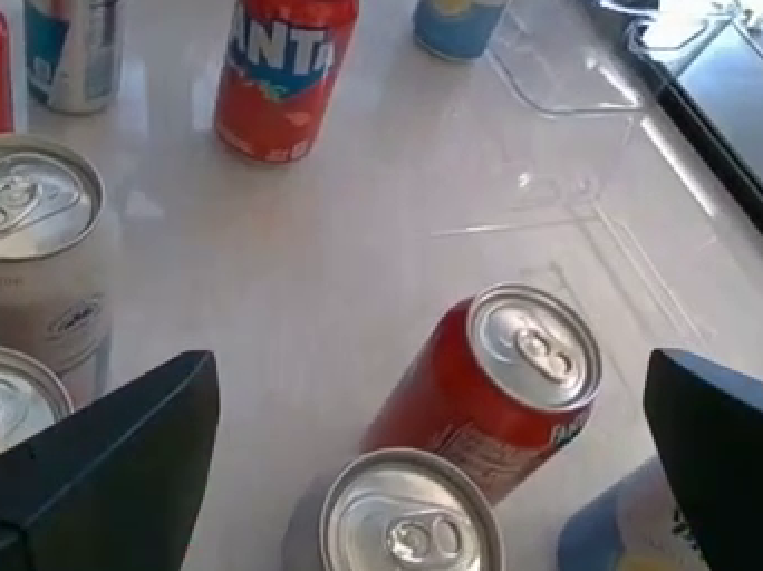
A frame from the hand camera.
[request] Measured only along the gripper's pointing direction, how far away from the fingertips is the red can at (505, 389)? Roughly is fine.
[reply] 12 cm from the fingertips.
[request] Determine if the end effector, advanced 4.1 cm along its pointing direction, would still be short of the silver-topped can at (407, 538). Yes or no?
[reply] yes
[request] how far up or down should you move the gripper, in its own frame, to line up on the red can at (505, 389)? Roughly is fine.
[reply] Moving 8 cm down aligns it.
[request] Say the move that gets the fingers lined up with the silver-topped can at (407, 538). Roughly is fine.
[reply] That's 0 cm to the left and 9 cm down.
